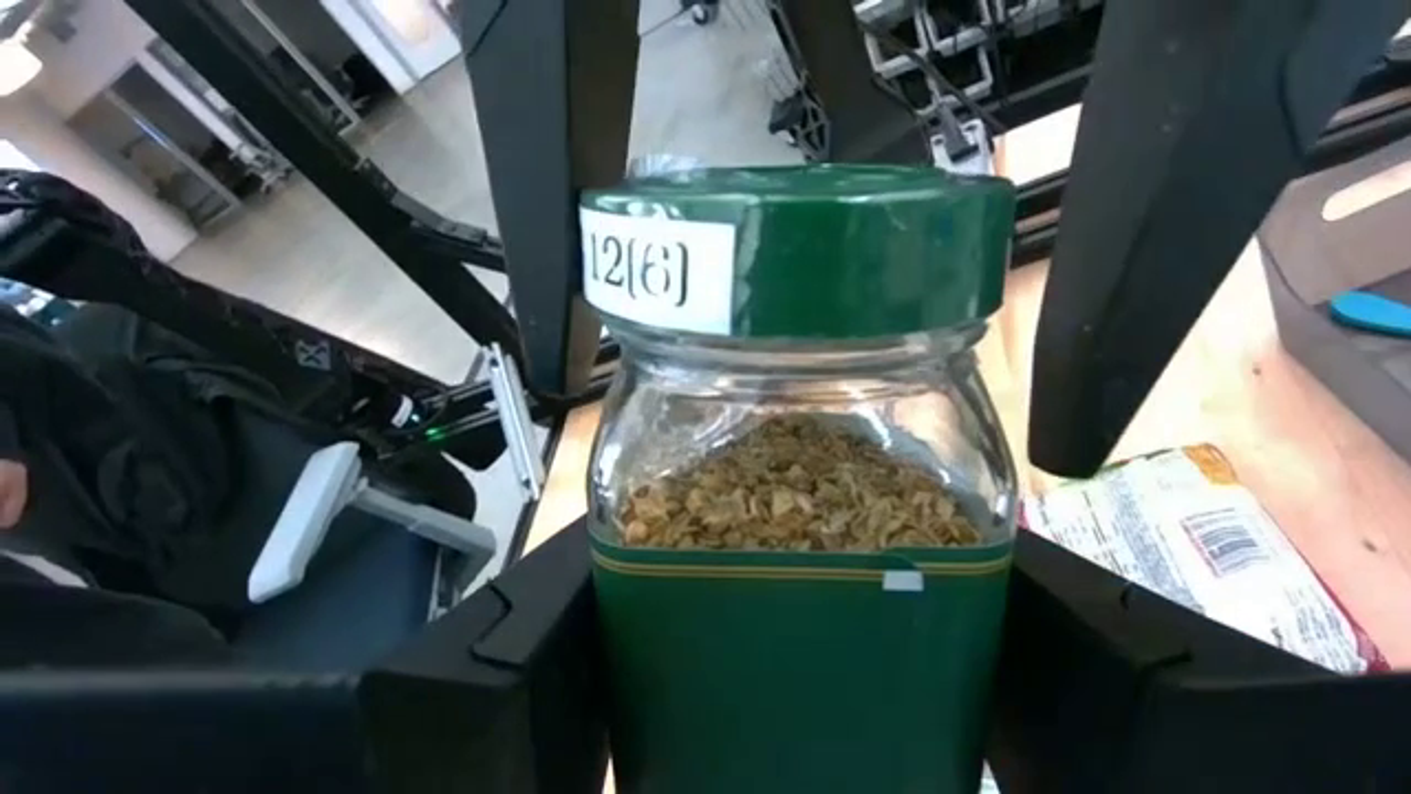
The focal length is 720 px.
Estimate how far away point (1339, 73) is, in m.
0.063
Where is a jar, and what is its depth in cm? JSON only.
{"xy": [796, 442], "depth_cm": 6.6}
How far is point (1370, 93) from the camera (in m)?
0.452
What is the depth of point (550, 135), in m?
0.074
